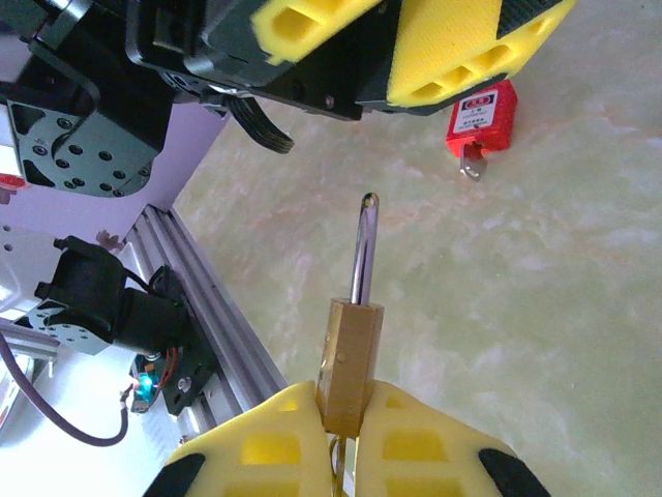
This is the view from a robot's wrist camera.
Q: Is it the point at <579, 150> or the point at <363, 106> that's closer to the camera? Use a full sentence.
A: In this photo, of the point at <579, 150> and the point at <363, 106>, the one closer to the camera is the point at <363, 106>.
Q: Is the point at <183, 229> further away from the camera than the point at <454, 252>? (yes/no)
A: Yes.
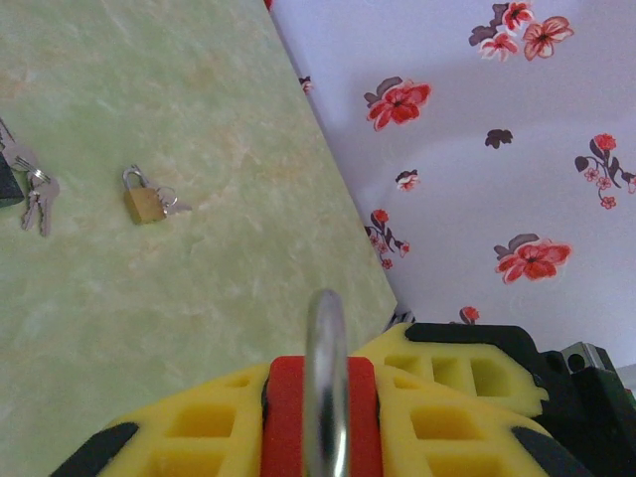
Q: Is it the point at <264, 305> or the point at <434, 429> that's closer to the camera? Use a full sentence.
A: In this photo, of the point at <264, 305> and the point at <434, 429>, the one closer to the camera is the point at <434, 429>.
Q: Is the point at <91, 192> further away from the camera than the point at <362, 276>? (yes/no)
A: No.
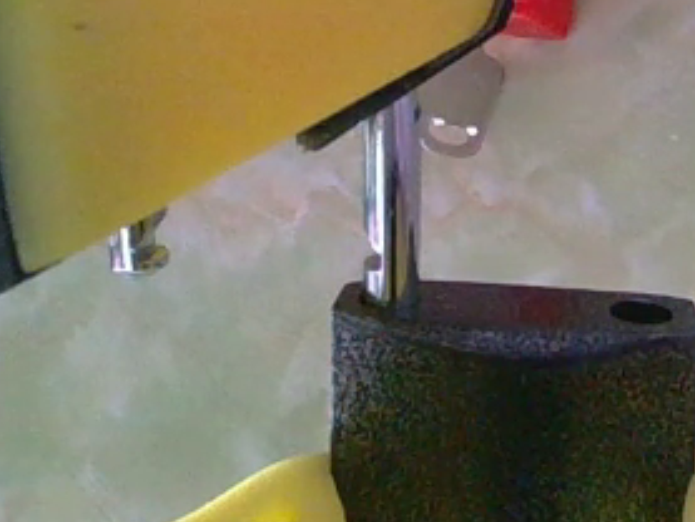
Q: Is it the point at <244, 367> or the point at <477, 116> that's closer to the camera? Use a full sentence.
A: In this photo, of the point at <244, 367> and the point at <477, 116>, the one closer to the camera is the point at <477, 116>.
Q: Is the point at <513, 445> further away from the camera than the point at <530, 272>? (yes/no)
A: No.
